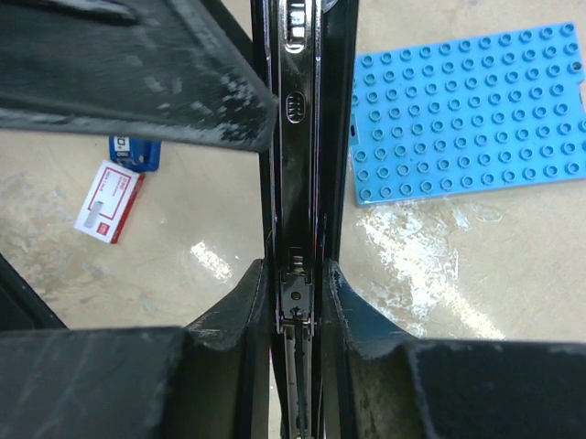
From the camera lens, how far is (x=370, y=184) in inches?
11.46

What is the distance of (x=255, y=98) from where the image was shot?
0.263 ft

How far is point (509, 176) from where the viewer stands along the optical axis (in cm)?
28.0

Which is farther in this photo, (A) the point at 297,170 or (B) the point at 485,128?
(B) the point at 485,128

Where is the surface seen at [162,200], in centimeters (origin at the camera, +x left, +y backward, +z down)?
(12.6, -32.8, -2.2)

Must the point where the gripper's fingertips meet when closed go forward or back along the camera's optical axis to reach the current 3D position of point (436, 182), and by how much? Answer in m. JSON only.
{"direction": "forward", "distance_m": 0.136}

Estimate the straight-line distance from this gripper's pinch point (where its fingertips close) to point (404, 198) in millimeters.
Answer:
166

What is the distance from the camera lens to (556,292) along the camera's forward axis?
0.946 feet

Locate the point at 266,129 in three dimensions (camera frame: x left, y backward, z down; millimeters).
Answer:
(8, -85, -23)

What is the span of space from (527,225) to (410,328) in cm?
12.9

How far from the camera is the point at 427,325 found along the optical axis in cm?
29.6

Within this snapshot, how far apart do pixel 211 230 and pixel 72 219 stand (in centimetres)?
13.5

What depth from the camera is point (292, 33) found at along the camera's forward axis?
0.097m

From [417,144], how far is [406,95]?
0.042 meters

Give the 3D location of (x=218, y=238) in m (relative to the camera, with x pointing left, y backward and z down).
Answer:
(0.073, -0.320, 0.012)

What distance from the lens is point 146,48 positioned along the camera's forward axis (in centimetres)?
7.2

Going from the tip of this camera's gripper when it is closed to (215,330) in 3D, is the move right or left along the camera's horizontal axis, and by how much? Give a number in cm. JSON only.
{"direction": "left", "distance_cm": 1.7}

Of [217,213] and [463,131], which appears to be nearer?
[463,131]

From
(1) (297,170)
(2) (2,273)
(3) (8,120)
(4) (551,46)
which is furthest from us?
(2) (2,273)

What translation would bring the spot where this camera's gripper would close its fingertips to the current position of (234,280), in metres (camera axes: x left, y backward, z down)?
(0.056, -0.166, 0.030)

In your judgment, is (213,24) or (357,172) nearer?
(213,24)

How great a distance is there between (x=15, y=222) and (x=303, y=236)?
350 mm

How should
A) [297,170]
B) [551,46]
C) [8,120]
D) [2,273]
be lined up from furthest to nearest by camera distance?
[2,273], [551,46], [297,170], [8,120]

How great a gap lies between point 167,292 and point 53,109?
273 mm

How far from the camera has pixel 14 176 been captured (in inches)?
13.55

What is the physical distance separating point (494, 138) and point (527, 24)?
0.116m

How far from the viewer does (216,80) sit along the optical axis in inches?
3.01
